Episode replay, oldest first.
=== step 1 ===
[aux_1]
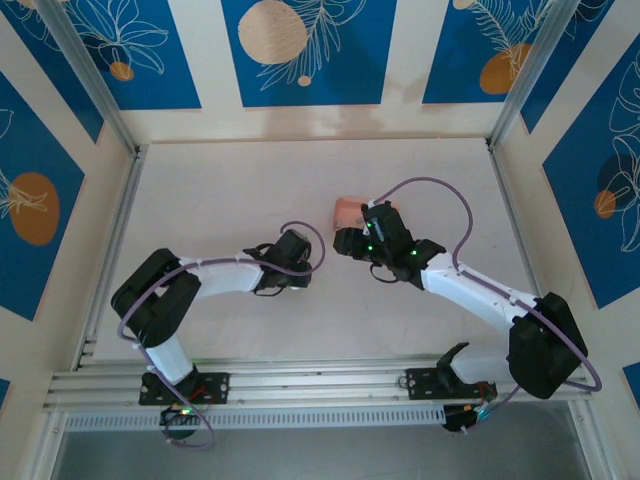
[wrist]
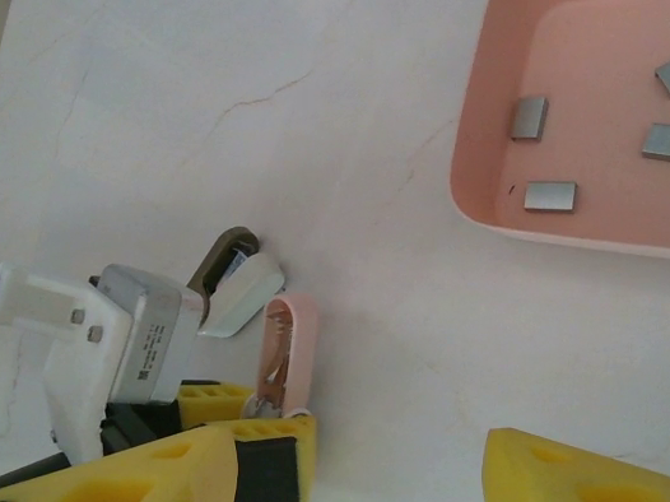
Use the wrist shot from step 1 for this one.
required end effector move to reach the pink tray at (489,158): Right by 5.8 centimetres; up by 1.8 centimetres; forward by 15.3 centimetres.
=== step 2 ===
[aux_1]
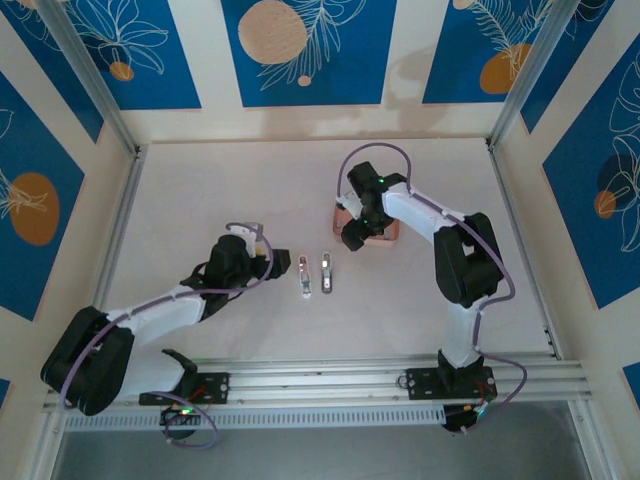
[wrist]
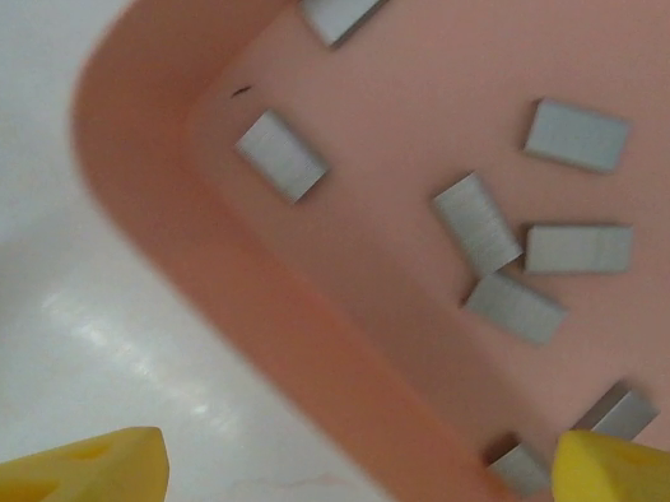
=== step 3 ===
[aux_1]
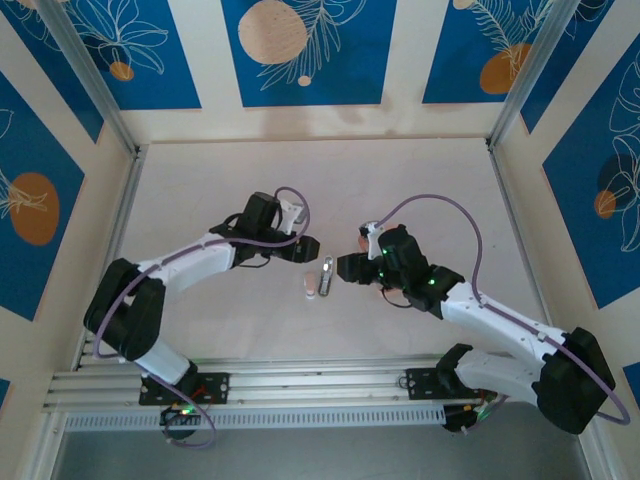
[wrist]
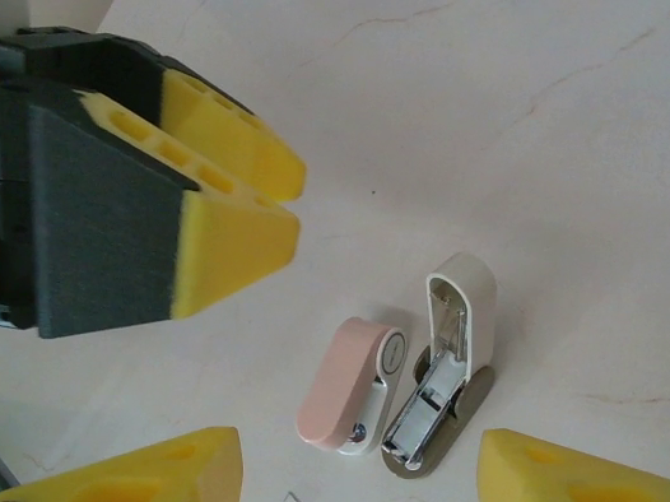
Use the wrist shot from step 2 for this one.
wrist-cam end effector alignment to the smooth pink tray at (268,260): Left by 2.4 centimetres; up by 1.7 centimetres.
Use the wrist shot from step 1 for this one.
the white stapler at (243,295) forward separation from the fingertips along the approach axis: 16.9 centimetres.
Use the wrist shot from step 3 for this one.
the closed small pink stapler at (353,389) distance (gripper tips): 13.1 centimetres.
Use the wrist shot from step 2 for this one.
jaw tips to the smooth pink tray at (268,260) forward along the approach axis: 4.8 centimetres.
